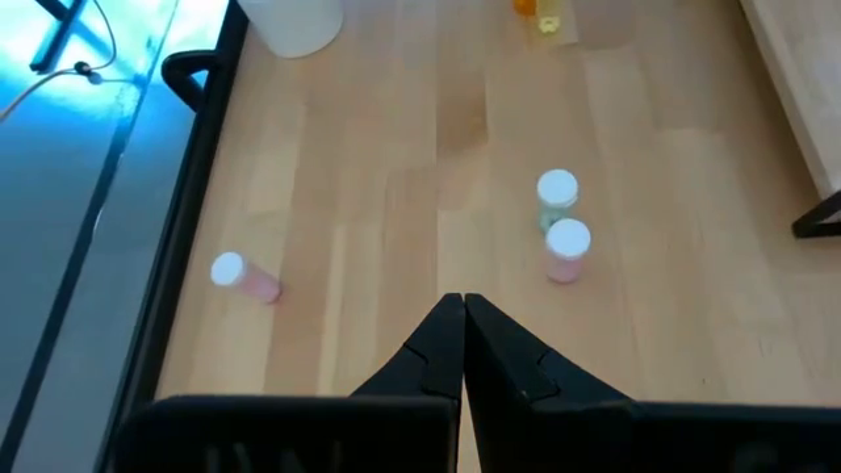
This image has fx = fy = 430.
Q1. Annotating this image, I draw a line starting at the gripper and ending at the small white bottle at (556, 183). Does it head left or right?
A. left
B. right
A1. B

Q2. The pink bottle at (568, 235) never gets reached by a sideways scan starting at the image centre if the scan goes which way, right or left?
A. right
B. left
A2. B

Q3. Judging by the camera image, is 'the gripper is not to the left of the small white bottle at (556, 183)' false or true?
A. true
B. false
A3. B

